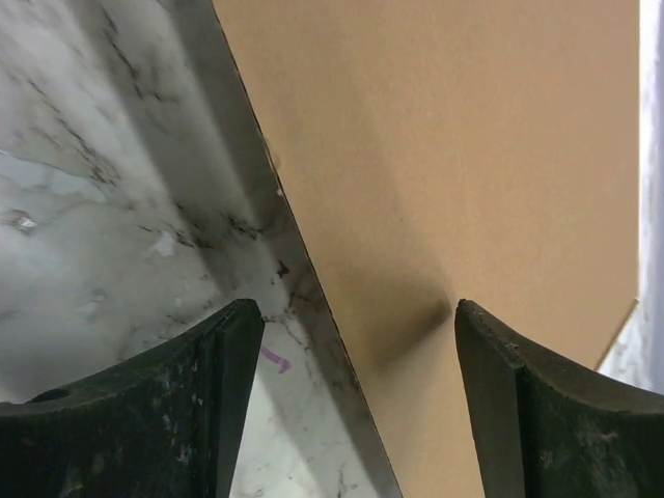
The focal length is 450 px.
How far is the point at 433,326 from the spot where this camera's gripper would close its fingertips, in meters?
0.028

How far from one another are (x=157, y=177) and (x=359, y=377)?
0.284 feet

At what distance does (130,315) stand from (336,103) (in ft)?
0.295

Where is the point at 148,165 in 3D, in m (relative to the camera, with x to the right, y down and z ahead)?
(-0.055, -0.025, 0.140)

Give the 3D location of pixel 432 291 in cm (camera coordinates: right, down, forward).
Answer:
(3.4, 1.4, 14.9)

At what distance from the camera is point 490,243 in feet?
0.546

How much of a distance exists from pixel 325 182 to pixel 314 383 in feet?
0.365

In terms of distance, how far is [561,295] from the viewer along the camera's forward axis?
0.708ft

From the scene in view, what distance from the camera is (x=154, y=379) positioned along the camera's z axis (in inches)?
3.32

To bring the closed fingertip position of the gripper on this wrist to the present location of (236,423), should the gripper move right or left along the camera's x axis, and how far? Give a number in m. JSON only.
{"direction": "left", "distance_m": 0.034}

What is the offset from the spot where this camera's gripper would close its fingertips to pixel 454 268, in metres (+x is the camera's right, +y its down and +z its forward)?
(0.035, -0.013, 0.006)

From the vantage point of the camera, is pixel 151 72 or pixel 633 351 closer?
pixel 151 72

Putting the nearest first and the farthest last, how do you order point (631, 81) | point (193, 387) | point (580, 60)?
point (193, 387) → point (580, 60) → point (631, 81)

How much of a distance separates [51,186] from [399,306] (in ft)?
0.338

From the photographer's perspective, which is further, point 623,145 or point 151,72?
point 623,145

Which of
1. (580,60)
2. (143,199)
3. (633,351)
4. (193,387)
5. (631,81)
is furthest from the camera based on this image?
(633,351)

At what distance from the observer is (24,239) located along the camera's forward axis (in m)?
0.124

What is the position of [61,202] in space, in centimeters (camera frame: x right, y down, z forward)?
(-7.3, -1.2, 12.8)

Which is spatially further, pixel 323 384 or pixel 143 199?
pixel 323 384

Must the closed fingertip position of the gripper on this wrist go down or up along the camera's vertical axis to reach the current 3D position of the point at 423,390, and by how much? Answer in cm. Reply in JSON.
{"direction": "down", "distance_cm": 3.0}

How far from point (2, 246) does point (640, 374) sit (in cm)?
76.1

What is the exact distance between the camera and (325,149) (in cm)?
11.5

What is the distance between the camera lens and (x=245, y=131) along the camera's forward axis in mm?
159

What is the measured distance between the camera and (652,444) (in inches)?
1.71

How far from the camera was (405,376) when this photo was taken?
14.9cm

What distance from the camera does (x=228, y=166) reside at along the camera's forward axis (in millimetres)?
157

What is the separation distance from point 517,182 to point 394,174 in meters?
0.069
